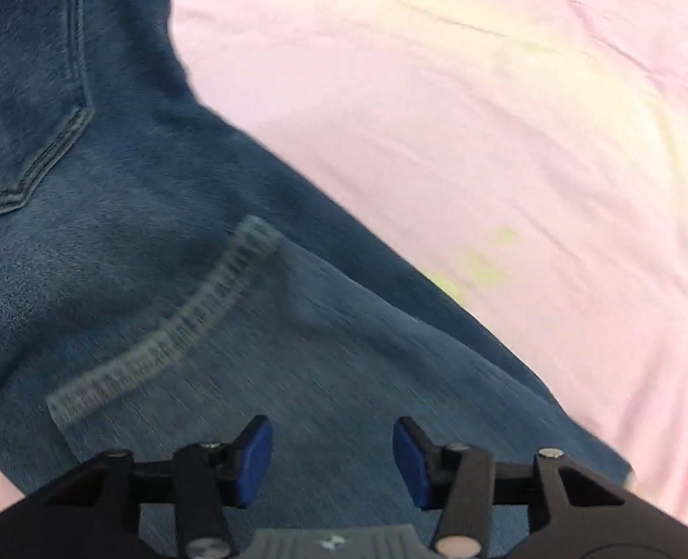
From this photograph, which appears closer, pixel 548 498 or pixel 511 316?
pixel 548 498

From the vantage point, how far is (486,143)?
0.364m

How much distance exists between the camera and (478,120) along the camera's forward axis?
0.379 meters

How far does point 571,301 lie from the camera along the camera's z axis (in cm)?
29.0

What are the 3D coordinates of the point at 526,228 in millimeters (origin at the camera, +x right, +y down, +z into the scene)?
(146, -43, 320)

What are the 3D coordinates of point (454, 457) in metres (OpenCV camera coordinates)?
(0.026, 0.041, 0.090)

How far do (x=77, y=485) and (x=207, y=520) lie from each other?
33 mm

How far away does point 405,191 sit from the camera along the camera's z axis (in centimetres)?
32.9

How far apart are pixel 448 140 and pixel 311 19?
0.862 ft

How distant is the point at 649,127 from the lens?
0.404 metres

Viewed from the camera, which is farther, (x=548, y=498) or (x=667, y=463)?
(x=667, y=463)

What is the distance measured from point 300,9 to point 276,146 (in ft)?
0.911

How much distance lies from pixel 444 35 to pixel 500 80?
0.104 metres

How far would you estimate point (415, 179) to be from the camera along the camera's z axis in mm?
336

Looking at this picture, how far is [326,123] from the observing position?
0.361 meters

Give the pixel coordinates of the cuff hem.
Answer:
(169, 330)

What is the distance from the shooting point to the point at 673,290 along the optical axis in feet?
0.978

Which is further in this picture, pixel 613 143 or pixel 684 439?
pixel 613 143
